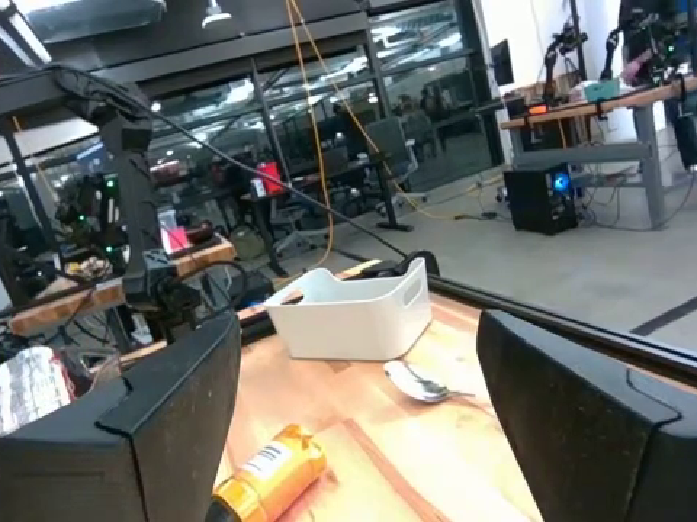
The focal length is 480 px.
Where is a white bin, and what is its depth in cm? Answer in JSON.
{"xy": [357, 319], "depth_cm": 54.8}
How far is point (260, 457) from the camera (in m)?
0.363
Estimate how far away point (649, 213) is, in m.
2.962
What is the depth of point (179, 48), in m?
4.160
